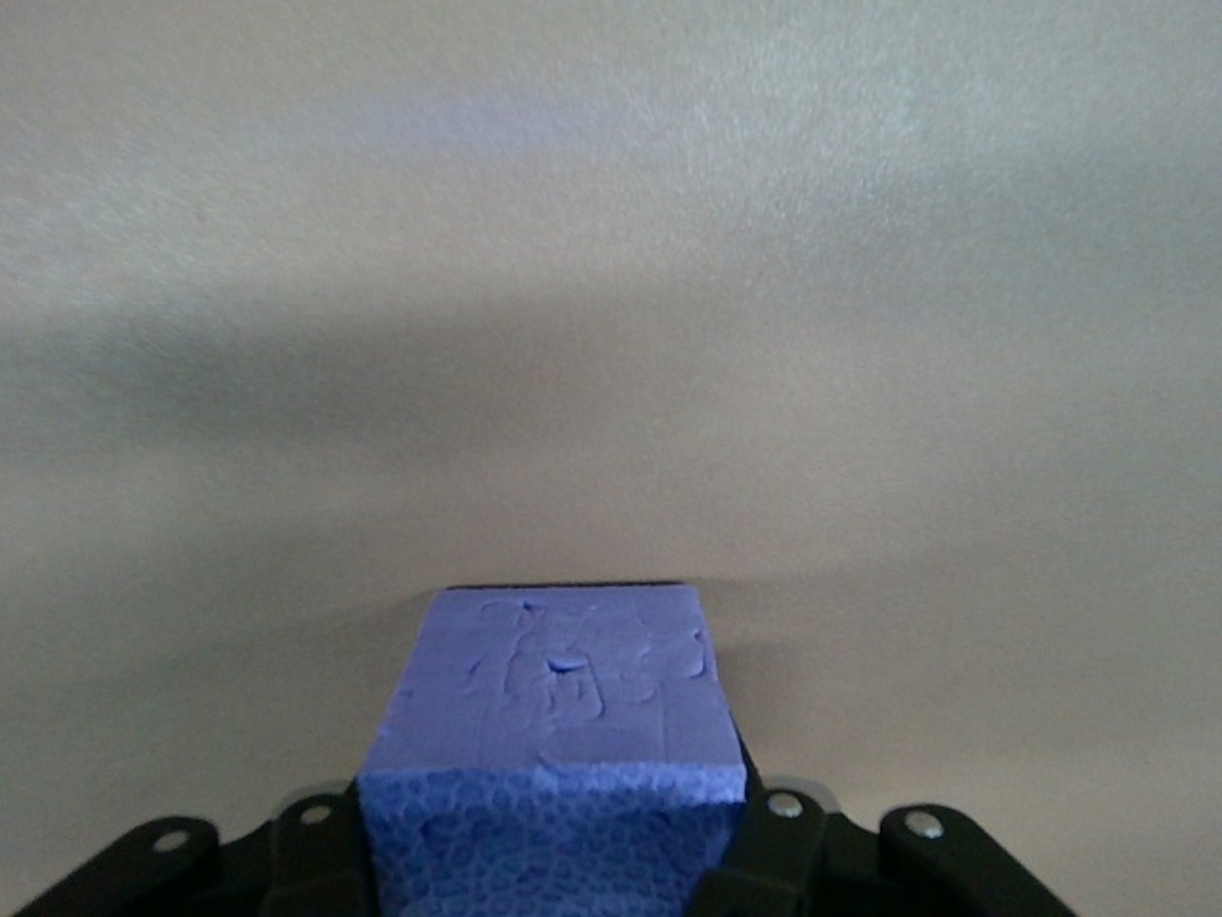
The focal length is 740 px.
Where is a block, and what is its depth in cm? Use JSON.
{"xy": [554, 772], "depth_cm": 10.9}
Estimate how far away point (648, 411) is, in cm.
16.0
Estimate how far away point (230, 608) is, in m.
0.168
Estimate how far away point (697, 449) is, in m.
0.162
